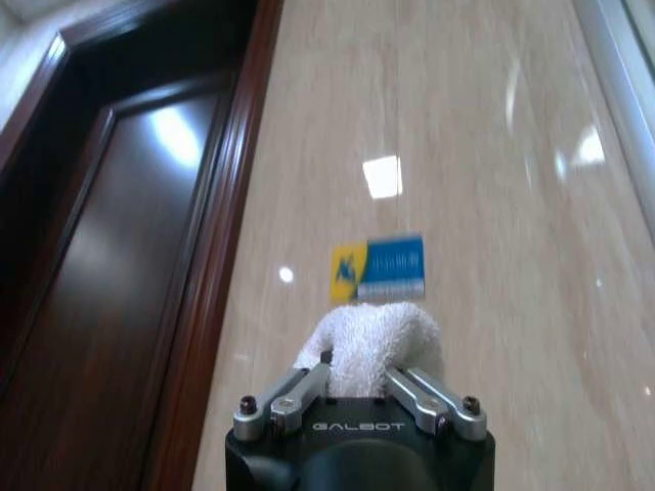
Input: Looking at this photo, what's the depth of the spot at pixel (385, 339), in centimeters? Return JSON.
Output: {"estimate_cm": 17.4}
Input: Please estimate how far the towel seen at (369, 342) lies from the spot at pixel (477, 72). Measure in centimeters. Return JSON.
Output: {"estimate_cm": 42.3}
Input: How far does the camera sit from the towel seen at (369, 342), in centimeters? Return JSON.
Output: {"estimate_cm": 17.5}
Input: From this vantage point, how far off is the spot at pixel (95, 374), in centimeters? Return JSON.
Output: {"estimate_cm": 63.3}
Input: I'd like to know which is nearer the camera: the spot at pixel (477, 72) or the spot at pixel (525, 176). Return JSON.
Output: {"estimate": "spot at pixel (525, 176)"}
